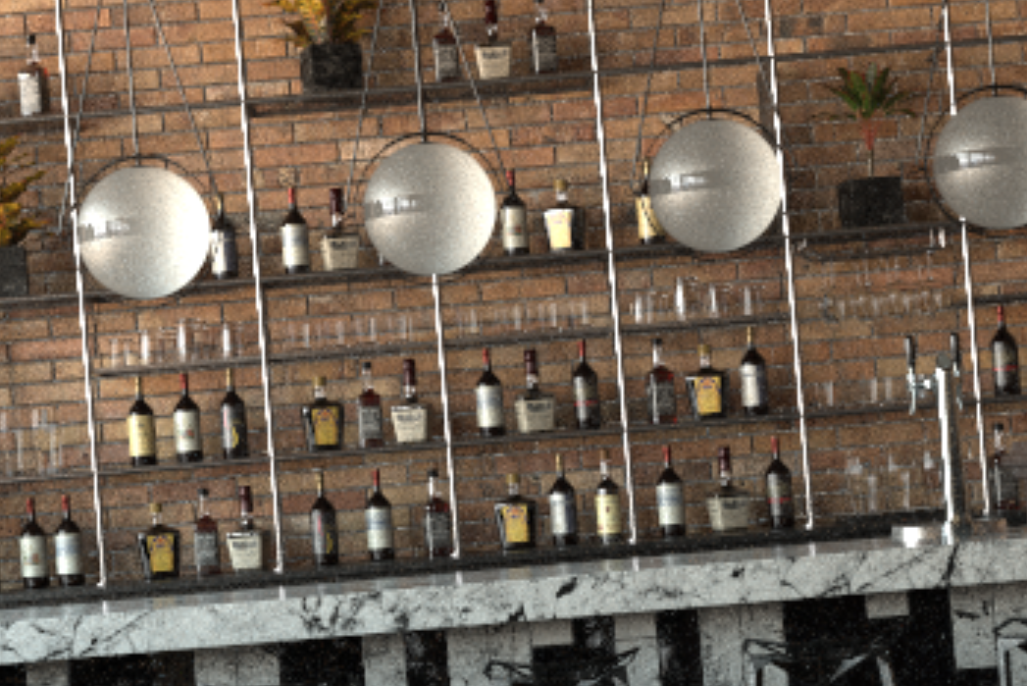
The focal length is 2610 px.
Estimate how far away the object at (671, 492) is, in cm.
846.3
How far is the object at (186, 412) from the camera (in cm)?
848.7
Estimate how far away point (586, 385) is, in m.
8.420
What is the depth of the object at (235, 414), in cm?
845.9
